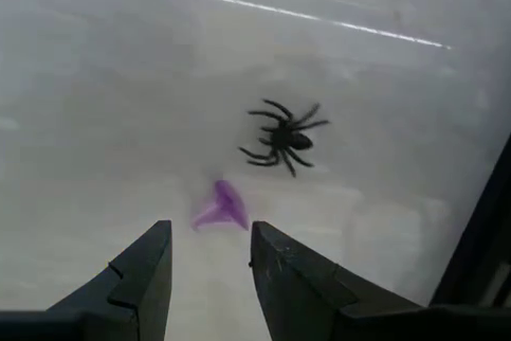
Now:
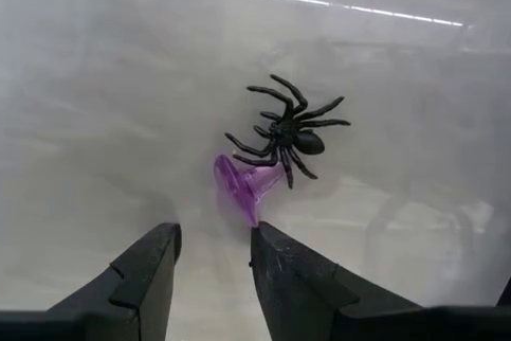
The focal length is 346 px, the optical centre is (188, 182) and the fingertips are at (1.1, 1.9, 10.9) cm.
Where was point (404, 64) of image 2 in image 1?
[383, 80]
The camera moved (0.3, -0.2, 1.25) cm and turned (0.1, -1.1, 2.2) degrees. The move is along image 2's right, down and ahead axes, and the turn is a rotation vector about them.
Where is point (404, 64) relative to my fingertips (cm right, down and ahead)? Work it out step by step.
Same point in image 1: (383, 80)
Lens distortion: small, but there's too little parallax to triangulate reliably
Depth ≈ 9.0 cm
Right of the camera = (x − centre x) × depth ÷ focal length = (404 − 188) × 9.0 ÷ 346 = 5.6 cm
Down from the camera = (y − centre y) × depth ÷ focal length = (64 − 182) × 9.0 ÷ 346 = -3.1 cm
Offset = (right, down, depth) − fingertips = (5.6, -3.1, 9.0) − (1.1, 1.9, 10.9) = (4.5, -5.0, -1.9) cm
If I closed now, would that point be between the fingertips? no
